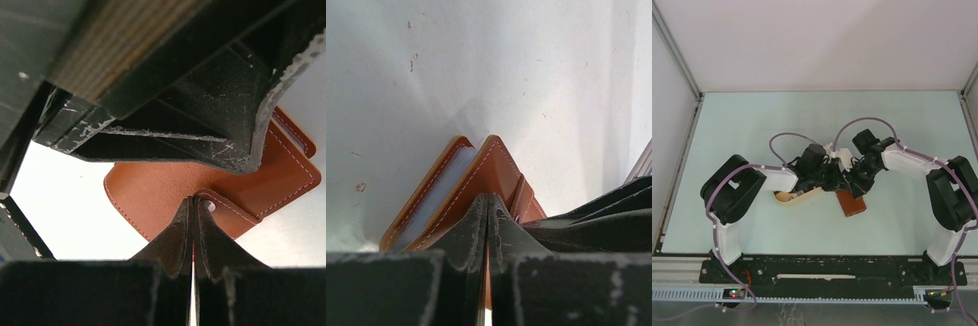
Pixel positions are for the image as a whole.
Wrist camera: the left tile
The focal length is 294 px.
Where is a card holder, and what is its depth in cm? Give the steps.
Pixel: (147, 190)
Endpoints: (125, 218), (314, 153)
Size in the image = √((314 − 125)² + (218 − 153)²) = 200 px
Actual size ≈ 11.1 cm
Depth = focal length × actual size / size in the image = 294 × 11.1 / 200 = 16.3 cm
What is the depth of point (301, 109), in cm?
13.9
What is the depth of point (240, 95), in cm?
7.8
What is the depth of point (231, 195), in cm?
14.5
